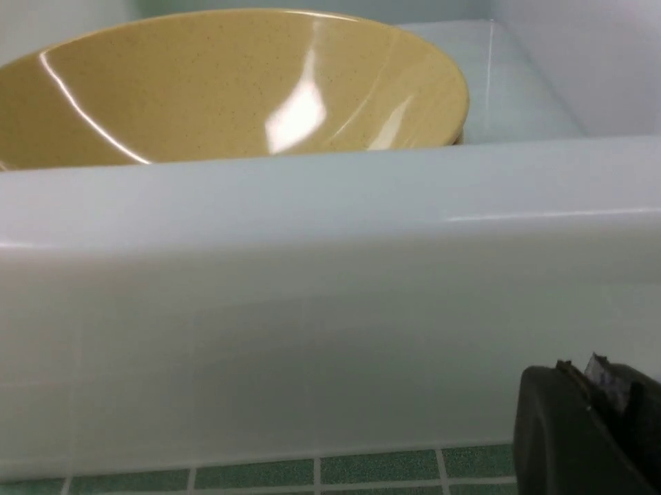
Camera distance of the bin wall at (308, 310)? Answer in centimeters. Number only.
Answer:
15.2
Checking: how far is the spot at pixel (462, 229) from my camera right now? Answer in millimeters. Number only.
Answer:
133
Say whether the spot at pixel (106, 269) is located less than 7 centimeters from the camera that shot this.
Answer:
No.
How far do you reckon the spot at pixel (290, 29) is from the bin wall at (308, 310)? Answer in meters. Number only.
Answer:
0.237
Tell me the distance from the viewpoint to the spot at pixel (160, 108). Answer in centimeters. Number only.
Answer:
35.0
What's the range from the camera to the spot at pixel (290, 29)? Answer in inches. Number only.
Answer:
13.6
